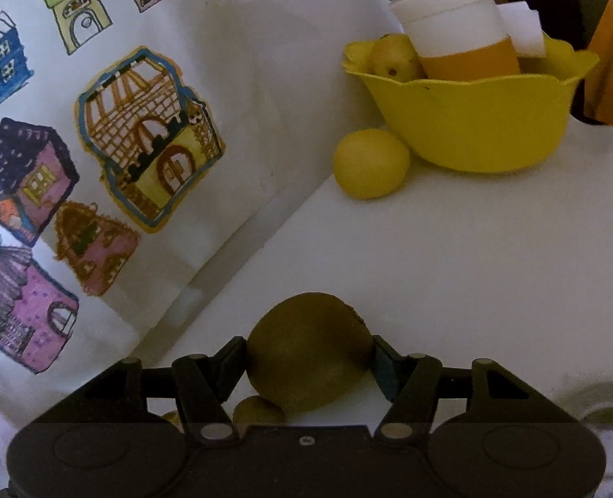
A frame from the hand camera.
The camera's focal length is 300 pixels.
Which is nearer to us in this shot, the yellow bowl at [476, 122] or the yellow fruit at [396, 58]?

the yellow bowl

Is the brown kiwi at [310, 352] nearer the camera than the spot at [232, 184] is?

yep

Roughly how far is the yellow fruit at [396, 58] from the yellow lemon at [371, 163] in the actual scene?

about 10.0 centimeters

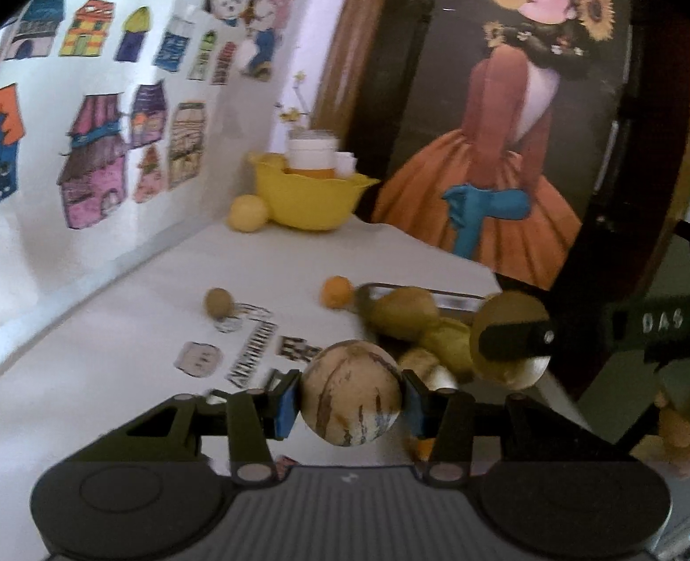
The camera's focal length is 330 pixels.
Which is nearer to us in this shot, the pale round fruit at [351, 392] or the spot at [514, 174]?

the pale round fruit at [351, 392]

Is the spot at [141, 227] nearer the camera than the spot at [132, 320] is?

nope

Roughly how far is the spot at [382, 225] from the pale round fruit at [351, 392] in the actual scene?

about 57.3 centimeters

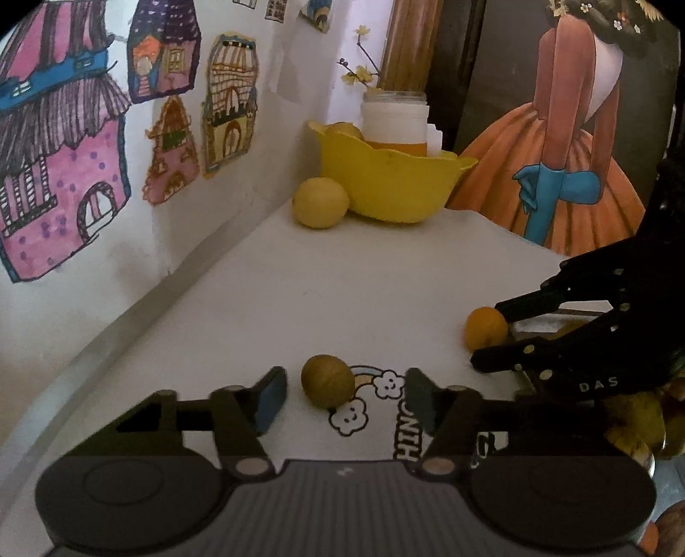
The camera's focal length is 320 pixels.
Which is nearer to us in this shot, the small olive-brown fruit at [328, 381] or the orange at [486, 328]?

the small olive-brown fruit

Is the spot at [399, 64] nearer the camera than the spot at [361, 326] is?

nope

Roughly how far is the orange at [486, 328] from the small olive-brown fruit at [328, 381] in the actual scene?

about 12.3 centimeters

